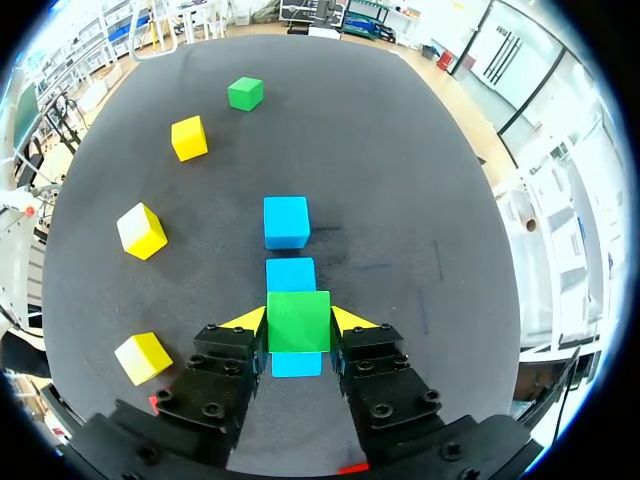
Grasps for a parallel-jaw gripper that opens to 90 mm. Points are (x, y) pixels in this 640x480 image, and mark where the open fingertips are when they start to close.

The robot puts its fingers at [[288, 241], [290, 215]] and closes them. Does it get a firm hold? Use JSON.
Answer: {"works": false, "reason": "too_narrow"}

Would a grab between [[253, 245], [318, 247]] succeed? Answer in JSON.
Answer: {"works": true}

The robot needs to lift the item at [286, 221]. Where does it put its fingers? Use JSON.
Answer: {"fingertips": [[252, 228], [319, 226]]}

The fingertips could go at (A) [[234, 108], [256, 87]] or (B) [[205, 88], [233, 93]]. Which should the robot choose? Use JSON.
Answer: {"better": "A", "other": "misses"}

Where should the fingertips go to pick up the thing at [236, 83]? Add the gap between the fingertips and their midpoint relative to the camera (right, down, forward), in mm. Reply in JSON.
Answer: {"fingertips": [[218, 95], [277, 101]], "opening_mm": 79, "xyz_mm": [-73, -164, 209]}

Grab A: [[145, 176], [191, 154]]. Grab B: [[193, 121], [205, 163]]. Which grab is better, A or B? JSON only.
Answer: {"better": "B", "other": "finger_hits_object"}

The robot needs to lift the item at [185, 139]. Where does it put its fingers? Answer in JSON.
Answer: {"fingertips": [[169, 151], [216, 134]]}

